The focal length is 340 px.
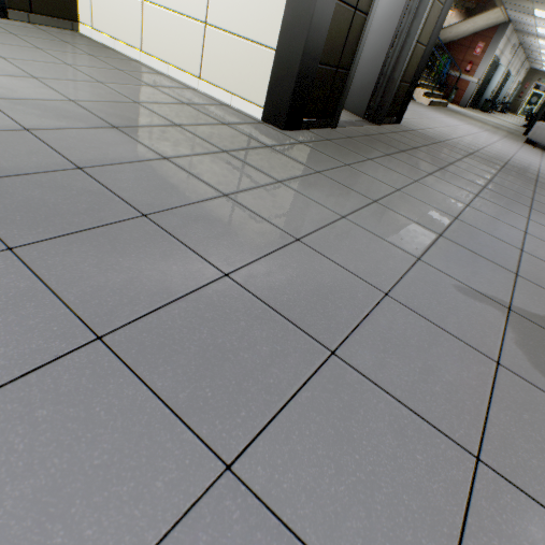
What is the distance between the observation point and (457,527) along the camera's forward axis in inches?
31.1

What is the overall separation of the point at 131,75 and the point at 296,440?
3871mm

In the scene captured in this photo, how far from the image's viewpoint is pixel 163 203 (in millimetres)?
1660

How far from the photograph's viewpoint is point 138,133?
2300mm

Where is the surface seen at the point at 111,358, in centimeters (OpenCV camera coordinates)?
(-43, 23, 94)

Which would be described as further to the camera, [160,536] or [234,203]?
[234,203]

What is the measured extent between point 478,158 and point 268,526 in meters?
5.88

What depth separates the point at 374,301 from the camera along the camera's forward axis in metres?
1.44

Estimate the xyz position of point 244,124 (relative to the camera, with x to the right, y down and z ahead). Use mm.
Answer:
(-249, -1361, 3174)

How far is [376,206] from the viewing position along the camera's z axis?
2339mm

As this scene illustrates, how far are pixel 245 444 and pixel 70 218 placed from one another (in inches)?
43.5

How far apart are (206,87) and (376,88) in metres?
2.59

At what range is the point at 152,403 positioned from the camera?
867 mm

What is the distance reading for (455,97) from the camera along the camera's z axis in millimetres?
14922

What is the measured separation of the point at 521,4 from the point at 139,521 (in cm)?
1547

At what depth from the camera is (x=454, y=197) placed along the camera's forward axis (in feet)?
9.94

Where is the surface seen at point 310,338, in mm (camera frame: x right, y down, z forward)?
(131, 225, 1174)

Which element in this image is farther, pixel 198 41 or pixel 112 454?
pixel 198 41

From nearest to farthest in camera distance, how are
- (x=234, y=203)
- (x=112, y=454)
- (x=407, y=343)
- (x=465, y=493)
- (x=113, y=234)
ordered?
(x=112, y=454), (x=465, y=493), (x=407, y=343), (x=113, y=234), (x=234, y=203)

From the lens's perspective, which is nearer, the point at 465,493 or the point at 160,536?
the point at 160,536

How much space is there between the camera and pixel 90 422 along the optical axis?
0.80 meters

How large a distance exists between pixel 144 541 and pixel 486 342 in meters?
1.37

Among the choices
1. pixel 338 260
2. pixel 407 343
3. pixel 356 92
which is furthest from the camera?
pixel 356 92
